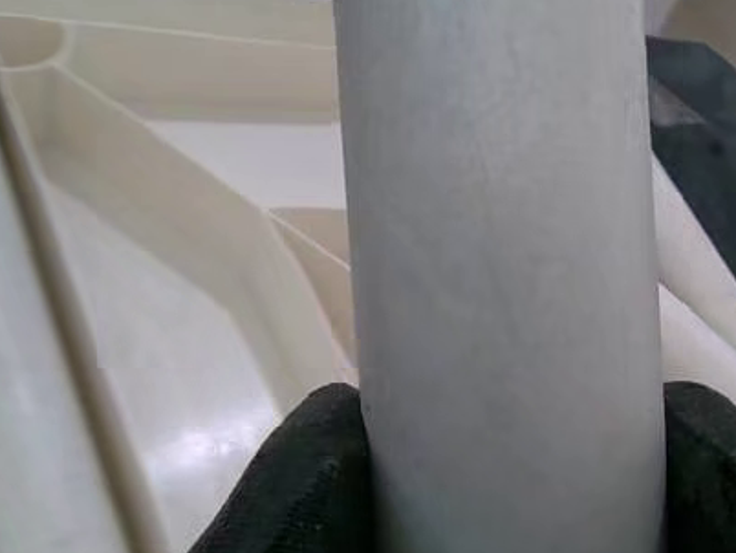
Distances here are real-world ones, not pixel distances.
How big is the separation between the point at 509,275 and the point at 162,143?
17.3cm

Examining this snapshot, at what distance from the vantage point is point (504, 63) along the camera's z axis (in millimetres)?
73

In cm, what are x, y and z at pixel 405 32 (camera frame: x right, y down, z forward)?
(0.4, -2.5, 7.7)

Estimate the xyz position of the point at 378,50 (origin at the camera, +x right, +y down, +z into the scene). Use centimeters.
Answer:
(0.1, -2.3, 7.9)

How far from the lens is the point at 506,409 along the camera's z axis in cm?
7.0

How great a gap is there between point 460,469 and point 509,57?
0.041m

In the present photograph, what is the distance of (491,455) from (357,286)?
2.4 centimetres

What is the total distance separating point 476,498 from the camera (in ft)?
0.235

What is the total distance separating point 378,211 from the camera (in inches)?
3.12

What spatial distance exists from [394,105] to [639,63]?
2.8cm

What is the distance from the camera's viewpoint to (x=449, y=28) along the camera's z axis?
0.075m

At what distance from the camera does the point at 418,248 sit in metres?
0.075

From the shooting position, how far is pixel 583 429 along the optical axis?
0.069 metres

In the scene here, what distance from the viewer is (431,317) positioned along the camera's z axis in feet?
0.243

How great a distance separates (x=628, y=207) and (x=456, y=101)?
2.1 cm

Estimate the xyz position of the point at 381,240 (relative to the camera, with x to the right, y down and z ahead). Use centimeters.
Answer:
(0.2, -0.4, 7.9)

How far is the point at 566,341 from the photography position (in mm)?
70

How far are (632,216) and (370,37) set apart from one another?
3.3 cm
